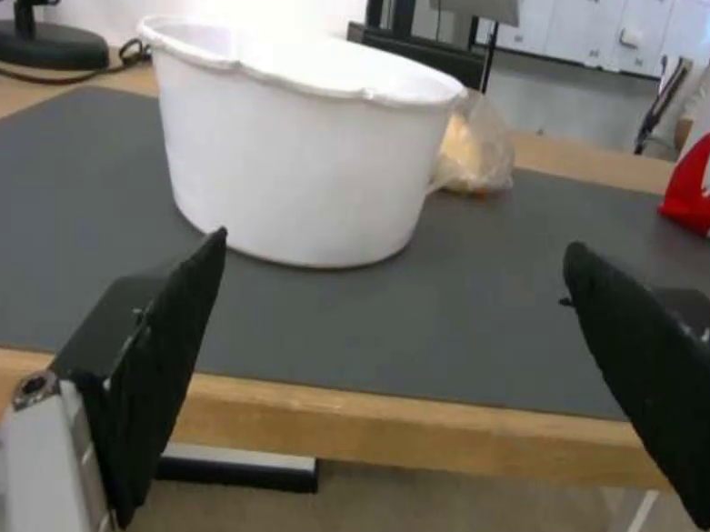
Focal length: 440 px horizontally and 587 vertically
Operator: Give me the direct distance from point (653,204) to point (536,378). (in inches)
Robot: about 17.4 inches
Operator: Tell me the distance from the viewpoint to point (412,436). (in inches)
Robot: about 8.7 inches
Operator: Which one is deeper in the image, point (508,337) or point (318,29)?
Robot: point (318,29)
